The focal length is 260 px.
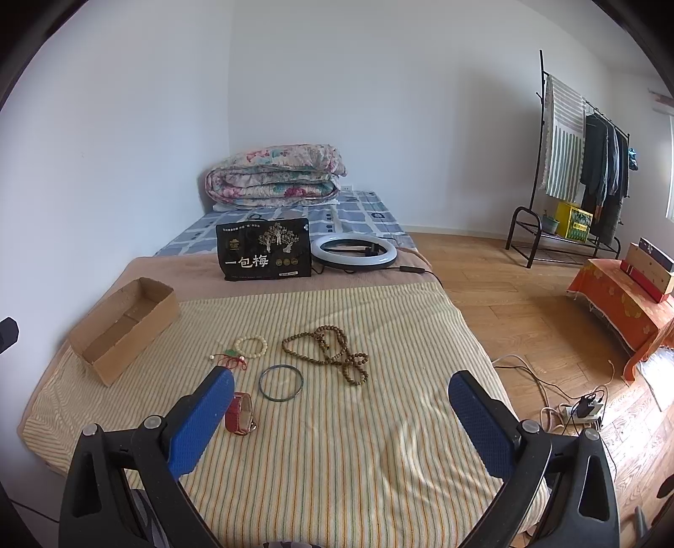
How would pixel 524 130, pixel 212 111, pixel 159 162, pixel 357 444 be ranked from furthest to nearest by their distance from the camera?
1. pixel 524 130
2. pixel 212 111
3. pixel 159 162
4. pixel 357 444

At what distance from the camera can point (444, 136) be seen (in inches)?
59.36

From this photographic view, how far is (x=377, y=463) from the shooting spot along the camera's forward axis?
0.266 metres

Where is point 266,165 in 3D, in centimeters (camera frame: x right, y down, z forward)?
(-36.4, -64.1, 116.2)

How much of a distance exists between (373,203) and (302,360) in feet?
3.918

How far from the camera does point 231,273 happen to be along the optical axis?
626mm

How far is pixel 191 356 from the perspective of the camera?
40.6 cm

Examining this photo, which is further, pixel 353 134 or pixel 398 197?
pixel 398 197

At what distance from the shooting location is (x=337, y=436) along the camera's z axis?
30.3cm

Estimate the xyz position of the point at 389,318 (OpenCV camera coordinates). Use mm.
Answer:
(101, 50, 507)

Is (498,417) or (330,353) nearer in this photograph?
(498,417)

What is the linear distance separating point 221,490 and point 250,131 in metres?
1.886

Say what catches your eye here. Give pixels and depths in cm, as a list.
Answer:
- striped blanket (337, 442): 29.5 cm

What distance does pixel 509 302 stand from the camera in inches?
45.02

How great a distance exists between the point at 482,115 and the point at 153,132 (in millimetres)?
2079

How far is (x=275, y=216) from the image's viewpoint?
1.160 m

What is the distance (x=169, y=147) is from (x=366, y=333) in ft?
3.751

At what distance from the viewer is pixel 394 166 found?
1646 millimetres
